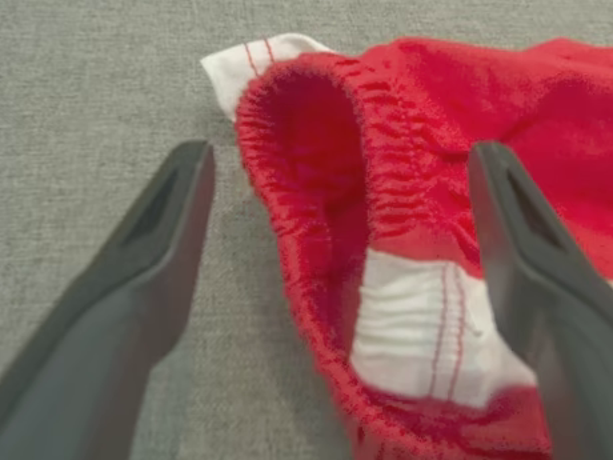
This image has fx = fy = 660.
Q1. Looking at this photo, is point <275, 176> or point <84, 434> farther from where the picture was taken?
A1. point <275, 176>

Q2. Work out how far point <68, 186> is from the camera's viewpoint.
A2. 6.4 inches

Q3. Give an estimate of the distance between point <520, 226> and point <389, 282>.
A3. 1.2 inches

Q4. Distance, point <275, 176> to point <84, 434>?
A4. 2.6 inches

Q5. What's the z-distance of point <299, 420> from the camera?
A5. 5.4 inches

